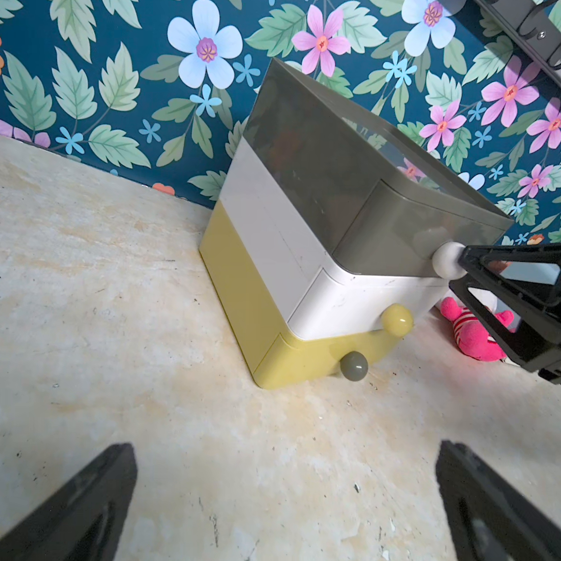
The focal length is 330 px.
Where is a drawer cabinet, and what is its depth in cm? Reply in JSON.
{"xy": [271, 225], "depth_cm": 29.0}
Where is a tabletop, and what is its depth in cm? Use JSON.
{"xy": [44, 336], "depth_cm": 24.7}
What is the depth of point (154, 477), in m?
0.217
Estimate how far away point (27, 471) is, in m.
0.189
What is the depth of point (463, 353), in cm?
57.7
